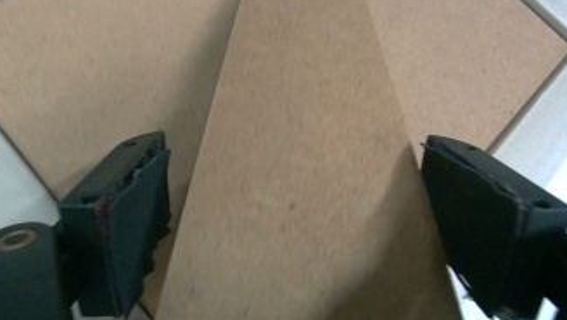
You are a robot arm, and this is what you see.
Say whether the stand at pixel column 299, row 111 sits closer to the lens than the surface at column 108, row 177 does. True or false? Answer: False
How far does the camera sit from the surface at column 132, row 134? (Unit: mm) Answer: 109 millimeters
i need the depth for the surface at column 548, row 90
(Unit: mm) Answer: 179 millimeters
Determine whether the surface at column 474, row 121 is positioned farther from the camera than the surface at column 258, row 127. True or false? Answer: True
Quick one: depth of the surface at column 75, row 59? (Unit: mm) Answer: 127 millimeters
